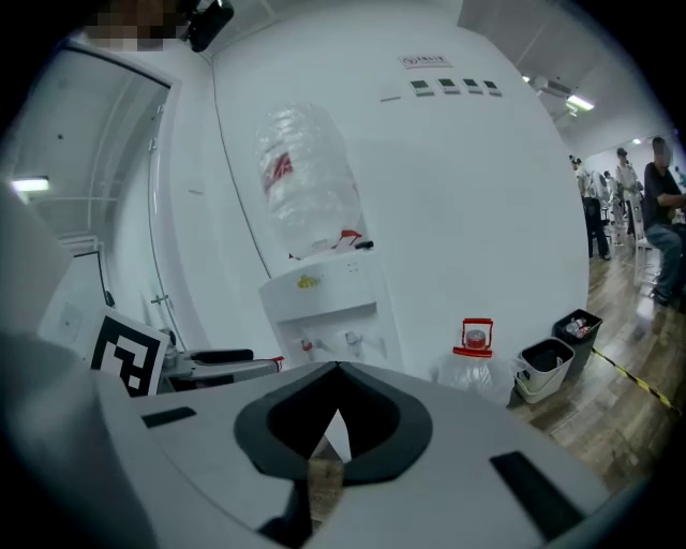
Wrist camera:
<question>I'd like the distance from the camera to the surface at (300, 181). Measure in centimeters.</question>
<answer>32 centimeters</answer>
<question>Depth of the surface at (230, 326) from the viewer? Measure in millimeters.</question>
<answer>653 millimeters</answer>
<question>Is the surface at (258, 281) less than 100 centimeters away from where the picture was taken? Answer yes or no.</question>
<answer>Yes</answer>
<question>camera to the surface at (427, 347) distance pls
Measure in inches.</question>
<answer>22 inches</answer>
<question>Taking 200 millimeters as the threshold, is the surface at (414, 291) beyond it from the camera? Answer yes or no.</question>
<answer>Yes</answer>
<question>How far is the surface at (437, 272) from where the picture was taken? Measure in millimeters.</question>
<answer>516 millimeters</answer>
